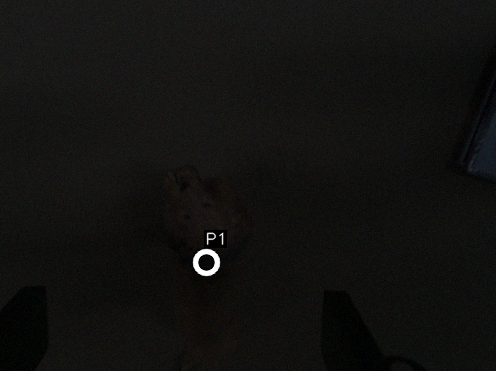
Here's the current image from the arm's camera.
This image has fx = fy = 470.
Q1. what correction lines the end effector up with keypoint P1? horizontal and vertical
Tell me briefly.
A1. 0.007 metres right and 0.019 metres up, then it's aligned.

